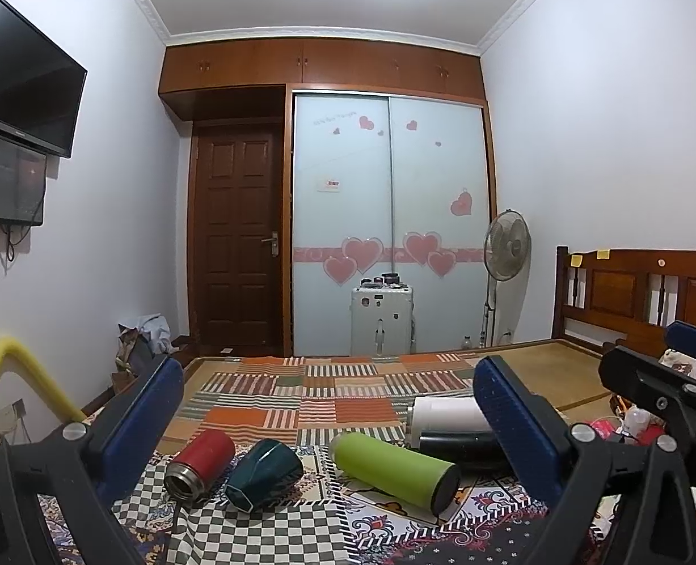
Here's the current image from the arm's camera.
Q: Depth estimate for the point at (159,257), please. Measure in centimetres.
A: 243.7
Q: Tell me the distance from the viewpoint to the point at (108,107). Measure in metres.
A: 1.418
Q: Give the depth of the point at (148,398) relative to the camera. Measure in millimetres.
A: 87
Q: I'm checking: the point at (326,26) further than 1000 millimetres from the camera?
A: yes
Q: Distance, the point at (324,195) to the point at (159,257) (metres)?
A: 1.374
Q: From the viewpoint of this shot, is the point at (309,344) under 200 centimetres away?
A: no
